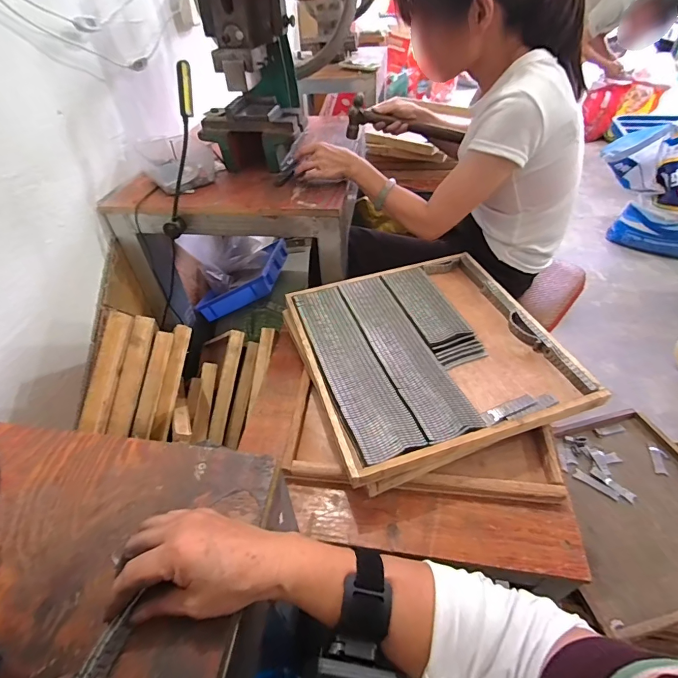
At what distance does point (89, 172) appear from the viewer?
78.2 cm

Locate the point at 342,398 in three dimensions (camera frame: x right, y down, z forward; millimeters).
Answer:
(4, 89, 593)

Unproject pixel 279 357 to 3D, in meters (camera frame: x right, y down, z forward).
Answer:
(-0.117, 0.035, 0.784)

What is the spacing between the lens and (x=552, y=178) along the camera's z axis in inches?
29.14

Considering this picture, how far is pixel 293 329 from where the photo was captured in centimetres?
73.7

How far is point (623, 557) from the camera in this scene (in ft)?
2.612

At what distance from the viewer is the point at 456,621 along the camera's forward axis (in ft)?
0.939

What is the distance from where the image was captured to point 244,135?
2.747 feet

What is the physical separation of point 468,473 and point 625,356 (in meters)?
1.130

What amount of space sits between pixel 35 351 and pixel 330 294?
53.3cm

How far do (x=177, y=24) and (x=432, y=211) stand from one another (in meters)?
0.864

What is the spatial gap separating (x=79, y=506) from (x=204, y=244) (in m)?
1.045

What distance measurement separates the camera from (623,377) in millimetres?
1368

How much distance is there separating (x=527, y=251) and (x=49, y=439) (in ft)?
2.858

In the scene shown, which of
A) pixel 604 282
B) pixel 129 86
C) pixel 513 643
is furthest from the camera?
pixel 604 282

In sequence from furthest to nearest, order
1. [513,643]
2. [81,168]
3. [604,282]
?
[604,282] → [81,168] → [513,643]

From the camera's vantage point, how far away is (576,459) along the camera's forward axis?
95.4 cm

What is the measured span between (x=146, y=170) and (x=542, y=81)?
821 mm

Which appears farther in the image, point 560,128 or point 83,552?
point 560,128

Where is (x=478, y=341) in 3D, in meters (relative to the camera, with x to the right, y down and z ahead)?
(0.237, 0.005, 0.685)

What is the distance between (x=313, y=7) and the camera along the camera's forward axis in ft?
5.332

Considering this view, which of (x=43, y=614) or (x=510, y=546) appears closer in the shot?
(x=43, y=614)
